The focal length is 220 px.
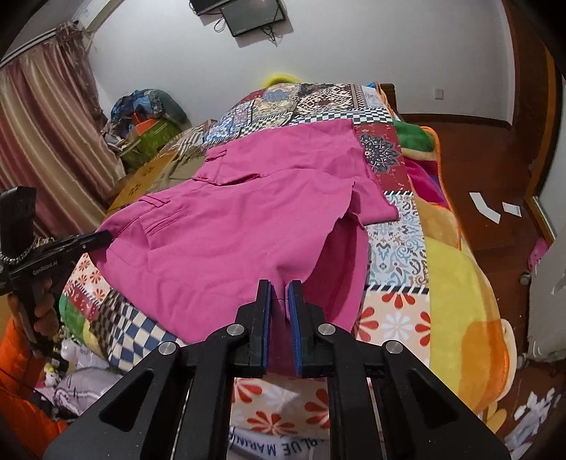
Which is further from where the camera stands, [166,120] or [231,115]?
[166,120]

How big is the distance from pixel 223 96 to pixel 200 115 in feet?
0.961

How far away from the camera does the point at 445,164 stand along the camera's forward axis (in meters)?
0.970

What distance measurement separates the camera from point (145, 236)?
216mm

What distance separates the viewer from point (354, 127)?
0.393 m

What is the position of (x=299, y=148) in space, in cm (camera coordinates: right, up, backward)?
(4.0, 15.4, -37.0)

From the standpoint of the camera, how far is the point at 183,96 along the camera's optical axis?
1479 mm

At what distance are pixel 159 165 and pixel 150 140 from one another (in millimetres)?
790

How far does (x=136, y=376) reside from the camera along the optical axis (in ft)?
0.164

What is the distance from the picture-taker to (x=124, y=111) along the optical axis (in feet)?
4.318

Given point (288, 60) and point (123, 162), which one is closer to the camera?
point (288, 60)

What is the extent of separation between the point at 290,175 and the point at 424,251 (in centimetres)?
18.9

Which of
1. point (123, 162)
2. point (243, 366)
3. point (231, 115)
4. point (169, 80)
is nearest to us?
point (243, 366)

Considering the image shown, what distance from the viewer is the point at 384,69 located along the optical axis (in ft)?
3.566

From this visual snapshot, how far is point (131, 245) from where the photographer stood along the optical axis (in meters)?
0.208

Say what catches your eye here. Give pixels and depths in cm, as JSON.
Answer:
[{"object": "pink pants", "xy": [230, 219], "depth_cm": 24.3}]

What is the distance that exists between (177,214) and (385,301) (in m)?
0.241

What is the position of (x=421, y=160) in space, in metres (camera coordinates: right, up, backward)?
(0.282, 0.146, -0.341)
